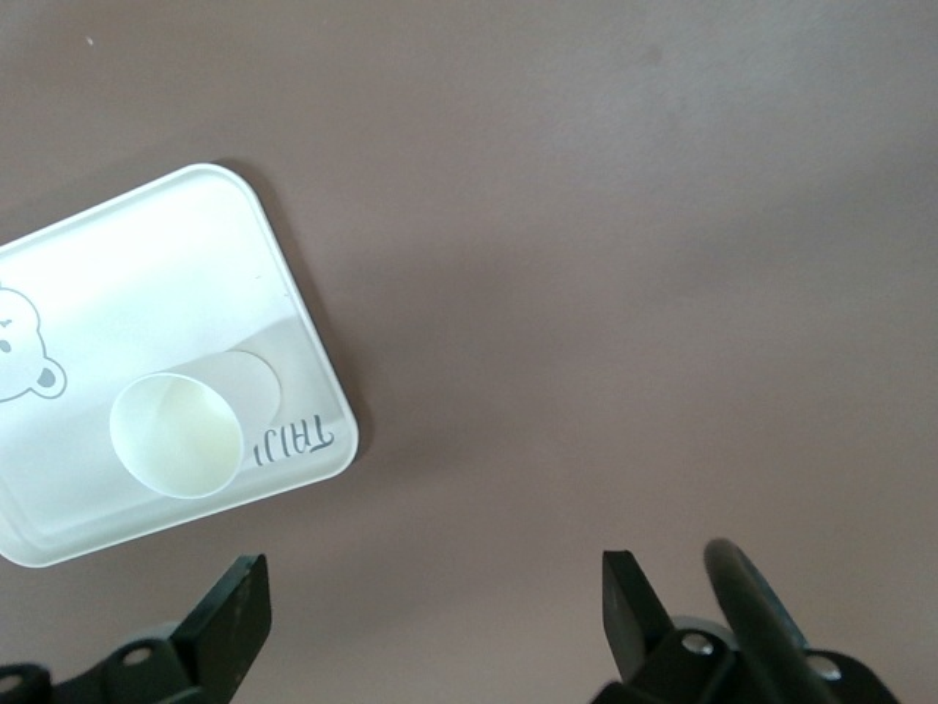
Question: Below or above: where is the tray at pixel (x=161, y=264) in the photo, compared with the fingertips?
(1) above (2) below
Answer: (1) above

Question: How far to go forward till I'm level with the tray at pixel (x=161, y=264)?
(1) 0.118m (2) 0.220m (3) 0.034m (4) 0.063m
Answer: (2) 0.220m

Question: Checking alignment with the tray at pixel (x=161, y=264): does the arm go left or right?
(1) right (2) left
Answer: (2) left

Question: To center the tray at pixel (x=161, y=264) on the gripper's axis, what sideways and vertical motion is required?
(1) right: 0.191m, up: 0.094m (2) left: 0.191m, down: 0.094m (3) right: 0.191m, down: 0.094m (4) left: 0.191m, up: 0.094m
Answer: (4) left: 0.191m, up: 0.094m

